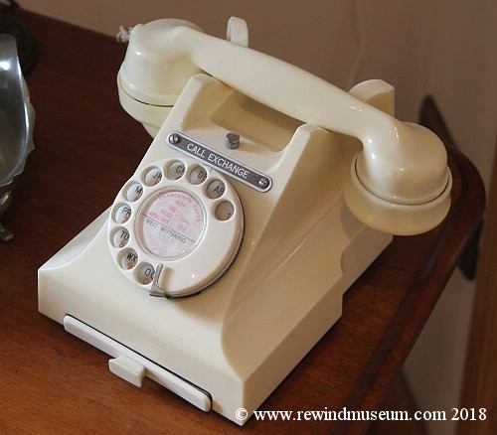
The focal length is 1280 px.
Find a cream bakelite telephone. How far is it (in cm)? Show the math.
Location: (239, 217)
Edges: (110, 369), (370, 80)
Size in the image = sqrt((370 - 110)^2 + (369 - 80)^2) = 389 px
Actual size: about 21.4 cm
Distance = focal length * actual size / size in the image = 1280 * 21.4 / 389 = 70.4 cm
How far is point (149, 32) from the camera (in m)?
0.760
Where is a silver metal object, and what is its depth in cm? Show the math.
Location: (220, 161)
Edges: (168, 136), (270, 187)
Size in the image = sqrt((270 - 168)^2 + (187 - 136)^2) = 114 px
Actual size: about 6.3 cm
Distance = focal length * actual size / size in the image = 1280 * 6.3 / 114 = 70.7 cm
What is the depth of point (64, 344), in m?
0.734
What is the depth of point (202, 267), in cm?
68.6
